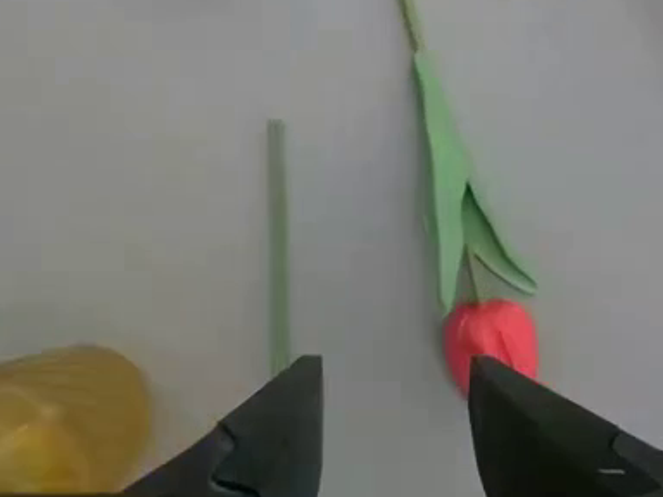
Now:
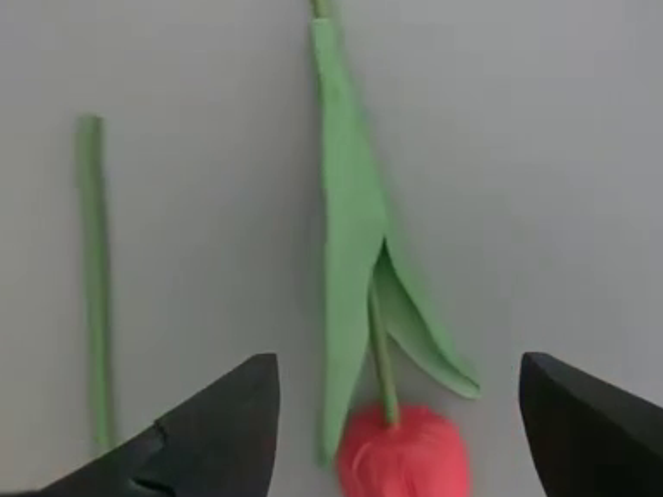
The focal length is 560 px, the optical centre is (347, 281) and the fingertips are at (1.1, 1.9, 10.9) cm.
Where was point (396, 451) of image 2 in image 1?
[487, 319]
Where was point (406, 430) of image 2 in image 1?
[491, 309]
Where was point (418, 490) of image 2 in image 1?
[505, 343]
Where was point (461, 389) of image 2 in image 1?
[525, 287]
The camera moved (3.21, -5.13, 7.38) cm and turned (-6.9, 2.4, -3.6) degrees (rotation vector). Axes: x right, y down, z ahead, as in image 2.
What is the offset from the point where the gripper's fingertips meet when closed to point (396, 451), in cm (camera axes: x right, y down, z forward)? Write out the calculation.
Same point in image 1: (487, 319)
Lens distortion: small
Without the rotation = (487, 319) rotated by (6.9, -2.4, 3.6) degrees = (462, 259)
Shift in y = 259 − 451 = -192 px
Pixels from centre = 259 − 281 = -22 px
Depth = (focal length × move down − pixels from centre × move ahead) / shift = (560 × (-5.13) − (-22) × 7.38) / (-192) = (-2872.8 − (-162.36)) / (-192) = -2710.44 / (-192) = 14.1 cm
Right of the camera = (x − centre x) × depth / focal length = (396 − 347) × 14.1 / 560 = 1.2 cm
Down from the camera = (y − centre y) × depth / focal length = (451 − 281) × 14.1 / 560 = 4.3 cm
From the fingertips = (right, down, depth) − fingertips = (1.2, 4.3, 14.1) − (1.1, 1.9, 10.9) = (0.1, 2.4, 3.2) cm
Between the fingers? no
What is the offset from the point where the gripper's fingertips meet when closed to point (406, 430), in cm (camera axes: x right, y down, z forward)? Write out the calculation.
Same point in image 1: (491, 309)
Lens distortion: small
Without the rotation = (491, 309) rotated by (6.9, -2.4, 3.6) degrees = (466, 250)
Shift in y = 250 − 430 = -180 px
Pixels from centre = 250 − 281 = -31 px
Depth = (focal length × move down − pixels from centre × move ahead) / shift = (560 × (-5.13) − (-31) × 7.38) / (-180) = (-2872.8 − (-228.78)) / (-180) = -2644.02 / (-180) = 14.7 cm
Right of the camera = (x − centre x) × depth / focal length = (406 − 347) × 14.7 / 560 = 1.5 cm
Down from the camera = (y − centre y) × depth / focal length = (430 − 281) × 14.7 / 560 = 3.9 cm
From the fingertips = (right, down, depth) − fingertips = (1.5, 3.9, 14.7) − (1.1, 1.9, 10.9) = (0.4, 2.0, 3.8) cm
Between the fingers? no
